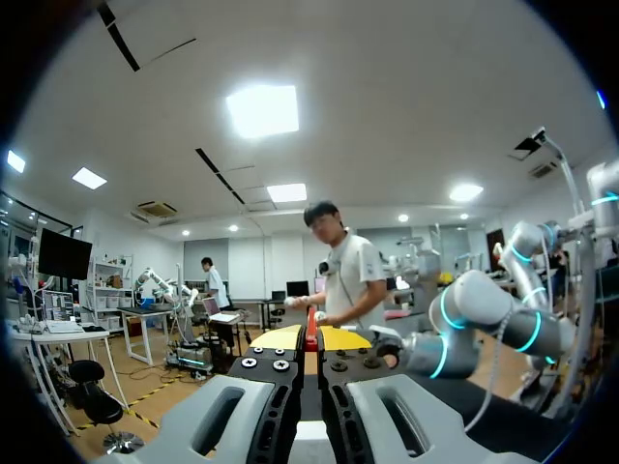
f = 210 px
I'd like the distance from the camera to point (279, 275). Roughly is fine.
5.03 m

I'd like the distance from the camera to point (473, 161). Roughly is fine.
2.38 m

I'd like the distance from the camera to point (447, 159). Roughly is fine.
2.41 m

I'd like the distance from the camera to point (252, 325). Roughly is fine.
4.67 m

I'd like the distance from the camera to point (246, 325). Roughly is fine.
4.67 m

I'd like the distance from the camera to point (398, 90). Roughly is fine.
1.35 m

